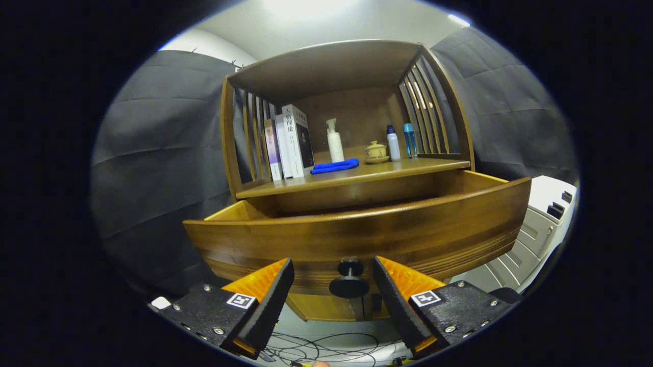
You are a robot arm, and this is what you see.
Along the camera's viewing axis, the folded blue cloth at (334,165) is 502 millimetres out.
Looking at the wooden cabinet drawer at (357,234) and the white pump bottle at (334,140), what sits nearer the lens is the wooden cabinet drawer.
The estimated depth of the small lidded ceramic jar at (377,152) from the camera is 503 millimetres.
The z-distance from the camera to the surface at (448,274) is 156 millimetres.
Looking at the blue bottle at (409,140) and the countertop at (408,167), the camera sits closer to the countertop.
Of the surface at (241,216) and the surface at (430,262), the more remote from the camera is the surface at (241,216).
